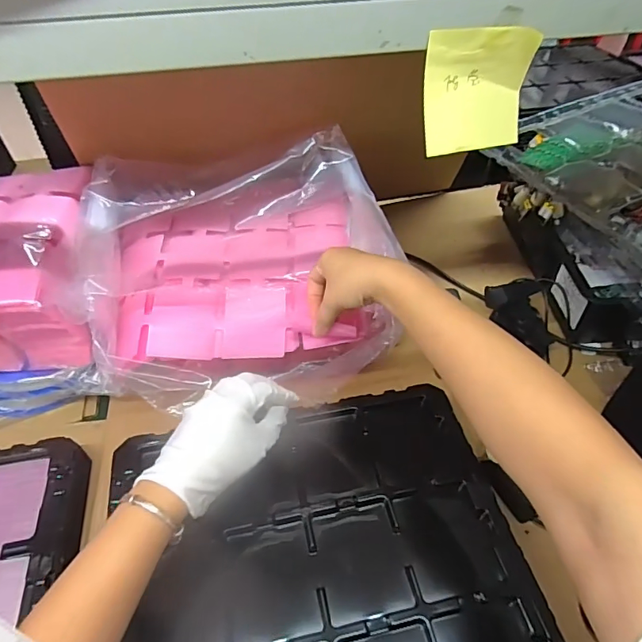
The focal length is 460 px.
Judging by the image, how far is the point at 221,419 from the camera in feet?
1.325

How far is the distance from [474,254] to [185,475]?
609 millimetres

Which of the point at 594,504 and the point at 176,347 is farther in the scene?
the point at 176,347

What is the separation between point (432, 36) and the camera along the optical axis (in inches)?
11.31

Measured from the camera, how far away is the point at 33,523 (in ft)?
1.547

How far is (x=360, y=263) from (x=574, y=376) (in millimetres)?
392

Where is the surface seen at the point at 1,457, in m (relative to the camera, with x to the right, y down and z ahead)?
(-0.360, 0.154, 0.518)

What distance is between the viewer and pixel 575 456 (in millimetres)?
270

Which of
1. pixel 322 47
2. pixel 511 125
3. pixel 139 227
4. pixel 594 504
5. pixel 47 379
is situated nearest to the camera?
pixel 594 504

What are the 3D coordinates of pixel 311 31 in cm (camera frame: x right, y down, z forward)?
(-0.6, -17.9, 28.3)

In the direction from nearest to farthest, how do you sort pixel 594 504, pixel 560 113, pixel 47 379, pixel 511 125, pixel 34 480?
pixel 594 504 < pixel 511 125 < pixel 34 480 < pixel 47 379 < pixel 560 113

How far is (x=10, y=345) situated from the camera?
515 mm

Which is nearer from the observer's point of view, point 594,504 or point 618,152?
point 594,504

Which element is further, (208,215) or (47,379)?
(208,215)

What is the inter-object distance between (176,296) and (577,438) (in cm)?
43.4

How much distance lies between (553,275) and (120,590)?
2.132ft

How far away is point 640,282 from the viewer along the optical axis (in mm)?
581

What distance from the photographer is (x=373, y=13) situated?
27.8 centimetres

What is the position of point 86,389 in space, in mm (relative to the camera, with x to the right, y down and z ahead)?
(-297, 87, 583)

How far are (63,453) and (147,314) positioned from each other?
0.598ft

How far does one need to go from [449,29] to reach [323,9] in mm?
79

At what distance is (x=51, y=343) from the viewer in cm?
52.7

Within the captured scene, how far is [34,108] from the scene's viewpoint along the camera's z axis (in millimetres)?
678
